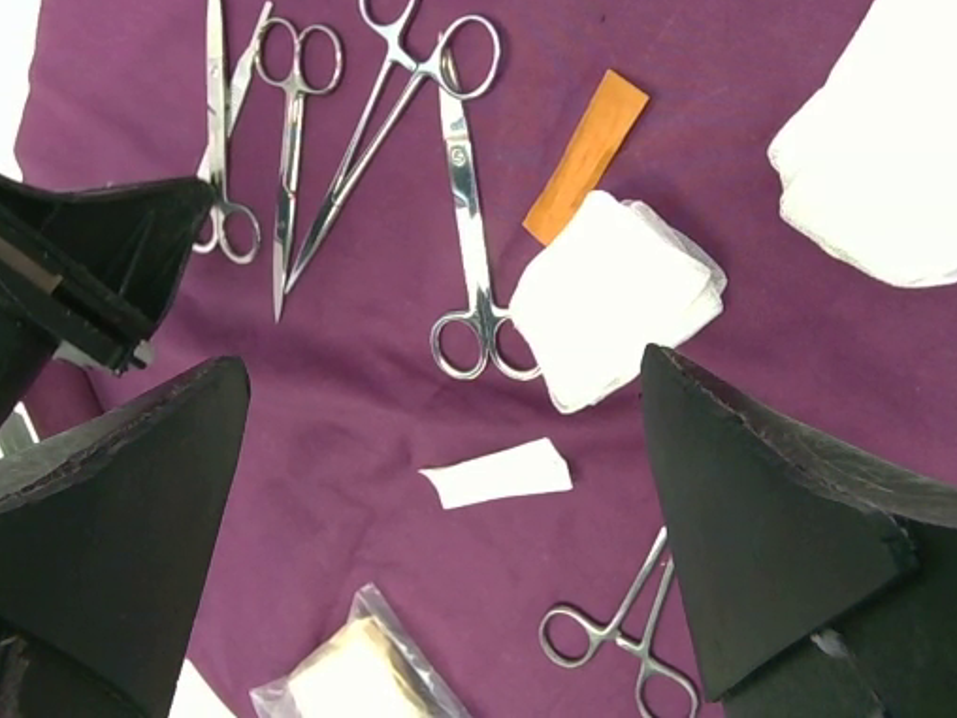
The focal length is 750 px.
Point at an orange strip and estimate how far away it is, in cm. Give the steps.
Pixel: (588, 155)
Edges: (539, 240), (630, 82)
Span in pixels = sqrt((630 - 539)^2 + (240 - 82)^2) = 182 px
Real span ≈ 6.3 cm
Depth = focal length * real span / span in pixels = 750 * 6.3 / 182 = 26.0 cm
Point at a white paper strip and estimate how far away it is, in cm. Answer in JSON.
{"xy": [498, 475], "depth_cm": 30.2}
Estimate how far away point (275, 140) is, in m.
0.329
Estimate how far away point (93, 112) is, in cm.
38.9
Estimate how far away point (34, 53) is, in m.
0.406
